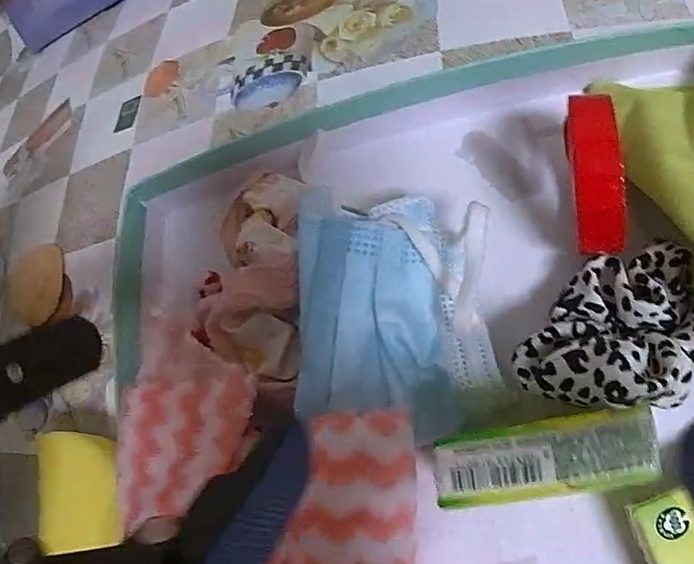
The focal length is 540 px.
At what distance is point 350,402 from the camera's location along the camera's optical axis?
0.174 metres

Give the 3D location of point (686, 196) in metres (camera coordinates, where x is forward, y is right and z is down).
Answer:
(0.145, 0.107, -0.028)

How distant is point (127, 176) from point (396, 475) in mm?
251

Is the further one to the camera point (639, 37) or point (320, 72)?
point (320, 72)

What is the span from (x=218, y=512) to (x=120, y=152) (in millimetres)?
292

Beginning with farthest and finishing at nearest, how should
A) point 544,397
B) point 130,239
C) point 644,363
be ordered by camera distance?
point 130,239
point 544,397
point 644,363

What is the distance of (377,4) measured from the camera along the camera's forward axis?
27.3cm

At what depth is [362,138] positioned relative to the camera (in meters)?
0.239

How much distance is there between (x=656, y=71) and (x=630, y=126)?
0.048 metres

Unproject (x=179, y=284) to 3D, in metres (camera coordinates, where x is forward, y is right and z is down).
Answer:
(0.260, -0.085, 0.001)

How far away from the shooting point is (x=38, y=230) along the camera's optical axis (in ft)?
1.102

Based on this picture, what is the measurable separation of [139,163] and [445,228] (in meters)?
0.200

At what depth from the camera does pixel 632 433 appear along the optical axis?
0.408ft

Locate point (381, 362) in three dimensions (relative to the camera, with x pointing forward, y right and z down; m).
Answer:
(0.177, 0.011, 0.027)

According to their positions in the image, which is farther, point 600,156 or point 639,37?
point 639,37

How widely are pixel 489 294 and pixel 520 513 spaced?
0.084 metres

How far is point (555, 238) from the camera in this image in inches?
7.71

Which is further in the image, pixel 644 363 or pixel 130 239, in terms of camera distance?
pixel 130 239

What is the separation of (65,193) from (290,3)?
19.5cm

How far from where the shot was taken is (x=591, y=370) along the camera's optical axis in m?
0.139

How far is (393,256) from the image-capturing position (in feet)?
0.596

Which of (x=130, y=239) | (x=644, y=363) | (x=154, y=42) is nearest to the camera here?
(x=644, y=363)

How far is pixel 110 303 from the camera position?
28.3 cm
